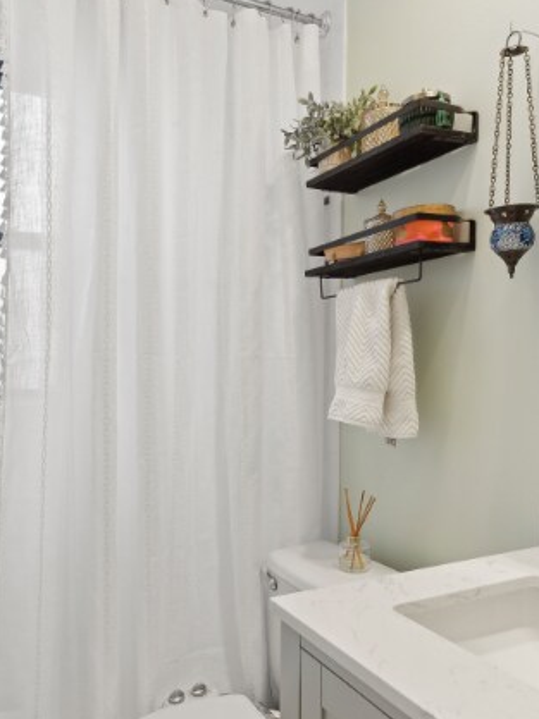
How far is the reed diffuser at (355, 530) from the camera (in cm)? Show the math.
Edges: (363, 491), (357, 573)
Physical size ≈ 20.0 cm
Size in pixels = √((363 - 357)² + (573 - 491)²) = 82 px
Focal length ≈ 640 px
Depth = focal length · physical size / size in pixels = 640 · 20.0 / 82 = 156.1 cm
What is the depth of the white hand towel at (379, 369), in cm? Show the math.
Edges: (387, 278), (387, 440)
Physical size ≈ 36.0 cm
Size in pixels = 440 - 278 = 162 px
Depth = focal length · physical size / size in pixels = 640 · 36.0 / 162 = 142.2 cm
